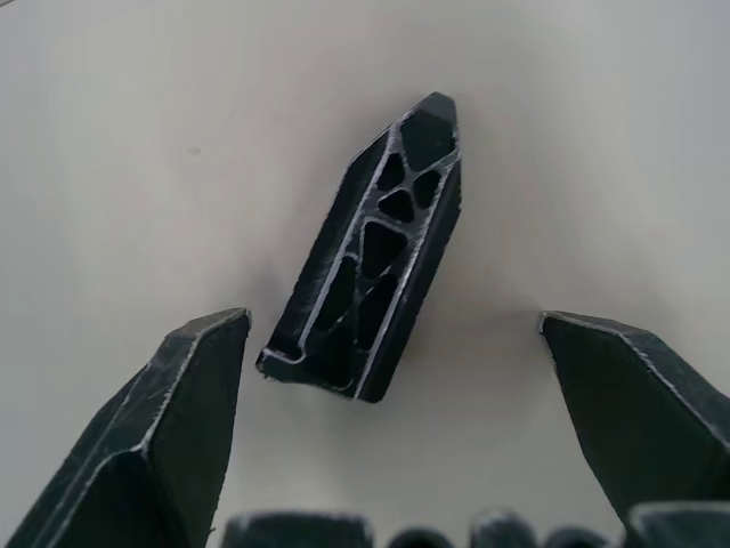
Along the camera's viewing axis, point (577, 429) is 0.088m out.
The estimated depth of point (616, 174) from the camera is 0.106m.
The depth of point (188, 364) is 0.069m.
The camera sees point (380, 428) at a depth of 0.102m.
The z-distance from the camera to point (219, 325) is 0.082m.
